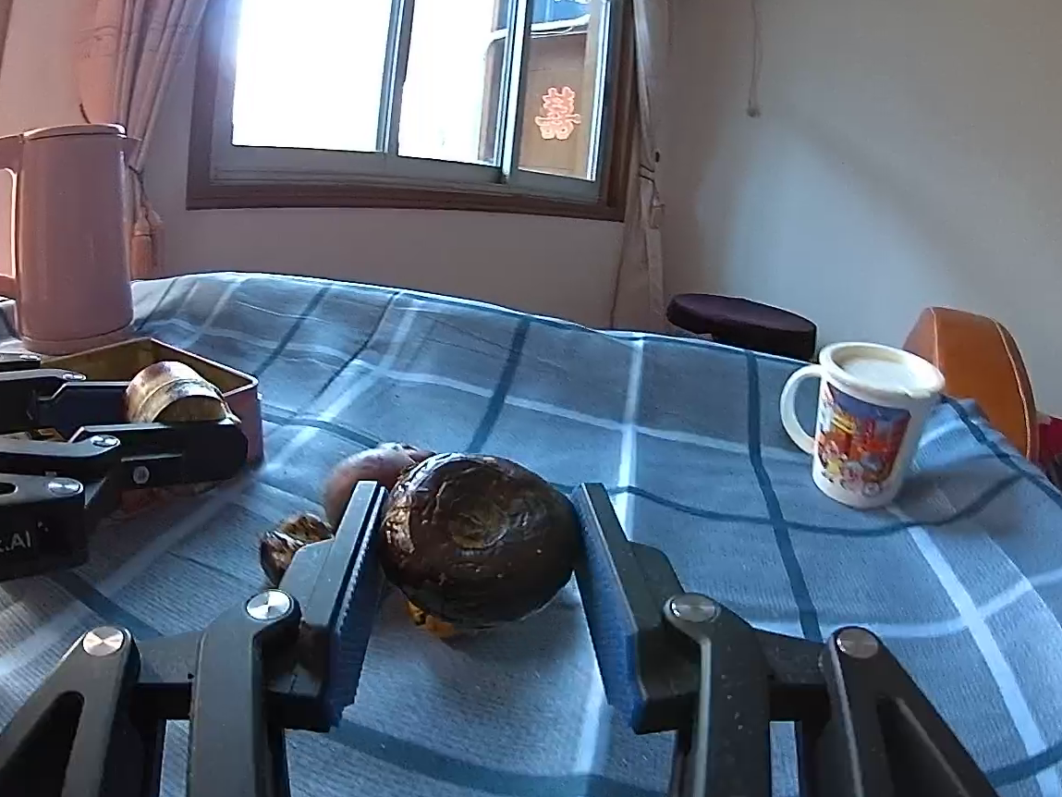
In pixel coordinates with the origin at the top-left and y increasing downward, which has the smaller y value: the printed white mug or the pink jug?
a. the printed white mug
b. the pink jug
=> b
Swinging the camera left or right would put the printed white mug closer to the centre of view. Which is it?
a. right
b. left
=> a
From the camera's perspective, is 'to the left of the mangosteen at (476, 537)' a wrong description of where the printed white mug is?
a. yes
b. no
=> a
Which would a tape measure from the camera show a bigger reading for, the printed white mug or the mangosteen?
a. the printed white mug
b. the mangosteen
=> a
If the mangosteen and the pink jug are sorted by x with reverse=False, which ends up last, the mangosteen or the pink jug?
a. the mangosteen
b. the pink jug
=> a
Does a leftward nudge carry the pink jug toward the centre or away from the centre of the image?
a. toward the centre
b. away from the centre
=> b
